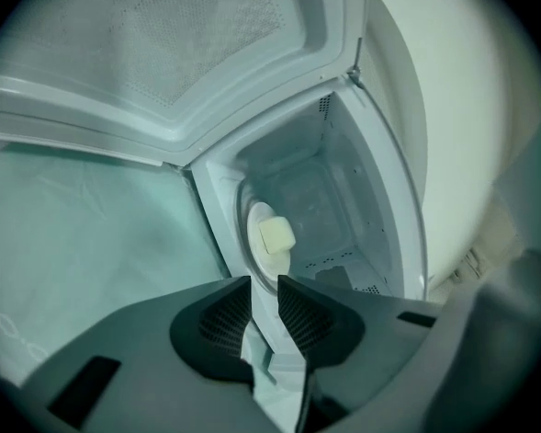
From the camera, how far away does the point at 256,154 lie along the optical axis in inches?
9.23

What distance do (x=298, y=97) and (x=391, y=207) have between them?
0.151m

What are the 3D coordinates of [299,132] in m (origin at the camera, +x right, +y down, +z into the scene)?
(0.049, -0.135, 0.201)

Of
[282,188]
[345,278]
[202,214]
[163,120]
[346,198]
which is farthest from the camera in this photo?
[282,188]

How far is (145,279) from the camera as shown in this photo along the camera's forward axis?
0.321ft

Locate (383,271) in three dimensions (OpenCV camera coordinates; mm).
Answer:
(198, 98, 199)

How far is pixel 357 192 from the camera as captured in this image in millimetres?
249

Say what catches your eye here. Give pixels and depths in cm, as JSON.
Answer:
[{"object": "dish", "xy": [258, 251], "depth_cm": 19.1}]

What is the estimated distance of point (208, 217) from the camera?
0.178 m

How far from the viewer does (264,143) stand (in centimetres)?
19.8

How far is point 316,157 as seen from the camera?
361 millimetres

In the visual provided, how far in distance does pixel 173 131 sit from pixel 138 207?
87 millimetres

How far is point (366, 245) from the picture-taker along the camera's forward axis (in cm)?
28.0

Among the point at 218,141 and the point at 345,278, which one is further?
the point at 345,278

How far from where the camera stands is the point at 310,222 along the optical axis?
15.97 inches

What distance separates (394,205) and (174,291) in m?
0.245

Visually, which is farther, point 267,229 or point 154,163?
point 267,229

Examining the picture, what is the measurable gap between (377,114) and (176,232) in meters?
0.264
